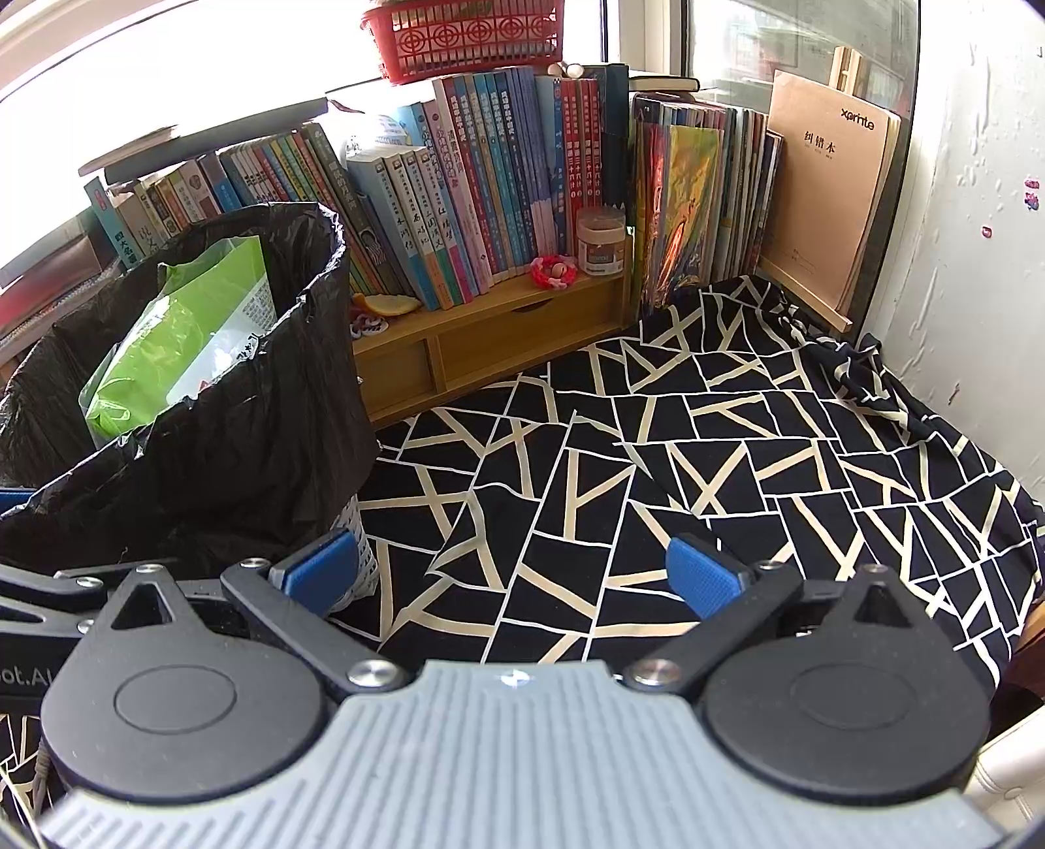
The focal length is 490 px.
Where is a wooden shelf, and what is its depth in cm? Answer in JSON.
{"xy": [496, 340], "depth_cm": 51.4}
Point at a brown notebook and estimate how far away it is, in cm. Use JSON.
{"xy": [830, 195], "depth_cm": 43.3}
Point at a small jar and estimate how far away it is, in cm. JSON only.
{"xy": [601, 241], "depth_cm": 48.7}
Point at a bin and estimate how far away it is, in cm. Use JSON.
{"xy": [216, 445], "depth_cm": 15.8}
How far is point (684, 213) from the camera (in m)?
0.492
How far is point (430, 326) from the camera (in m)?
0.460
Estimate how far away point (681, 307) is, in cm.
55.6
